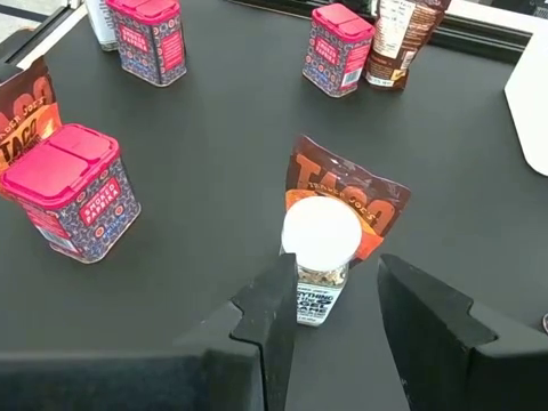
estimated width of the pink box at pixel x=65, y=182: 71 millimeters
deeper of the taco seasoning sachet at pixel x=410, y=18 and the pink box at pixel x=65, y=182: the taco seasoning sachet
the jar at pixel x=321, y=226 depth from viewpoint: 211 millimeters
